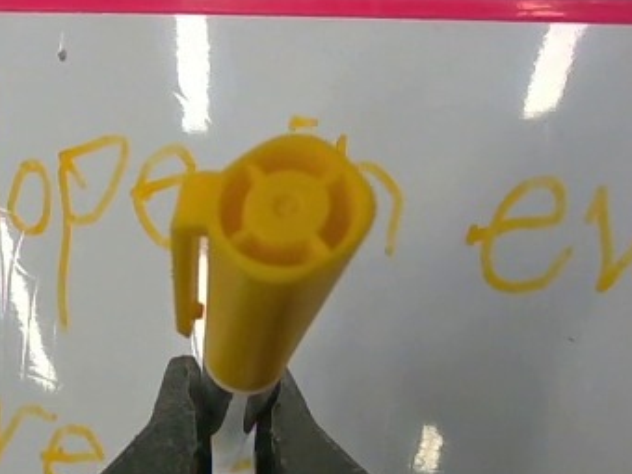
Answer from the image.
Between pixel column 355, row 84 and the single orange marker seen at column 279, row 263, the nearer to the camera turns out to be the single orange marker seen at column 279, row 263.
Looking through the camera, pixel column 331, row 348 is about 19.5 centimeters away.
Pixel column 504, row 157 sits 18.2 centimeters from the camera.
